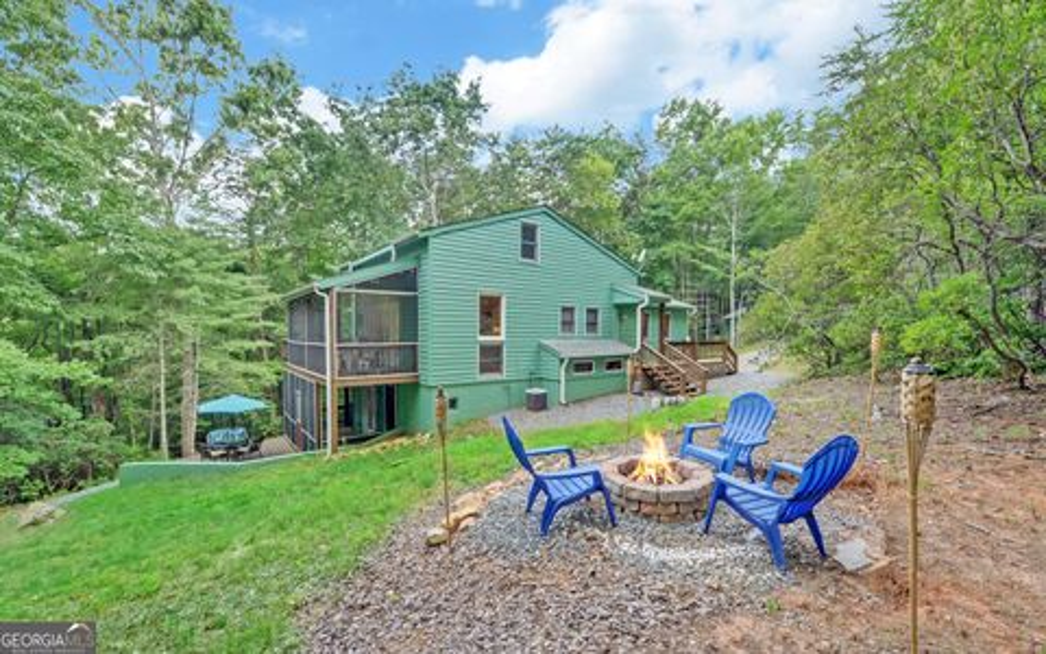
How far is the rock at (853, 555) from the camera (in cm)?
344.9
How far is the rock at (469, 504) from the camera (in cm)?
500.0
